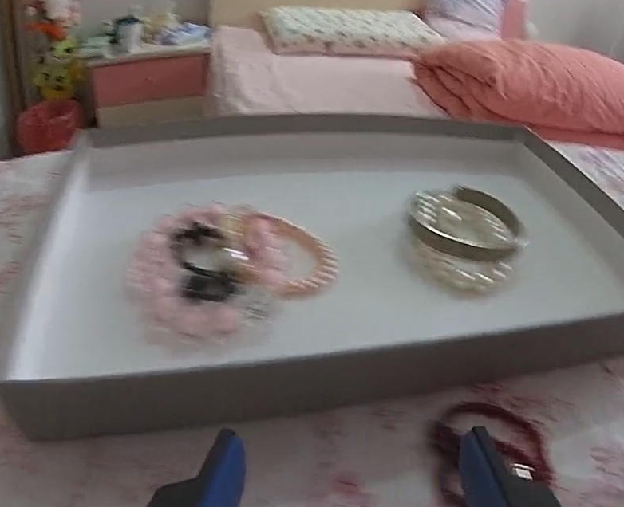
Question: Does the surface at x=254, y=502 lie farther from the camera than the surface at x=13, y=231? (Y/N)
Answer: N

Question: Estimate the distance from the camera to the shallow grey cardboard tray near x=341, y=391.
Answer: 17.0 centimeters

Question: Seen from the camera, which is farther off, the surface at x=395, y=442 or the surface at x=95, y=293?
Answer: the surface at x=95, y=293

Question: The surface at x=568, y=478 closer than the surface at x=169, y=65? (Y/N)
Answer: Y

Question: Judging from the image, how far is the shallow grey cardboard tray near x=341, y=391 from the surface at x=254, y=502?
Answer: 5.0 centimeters

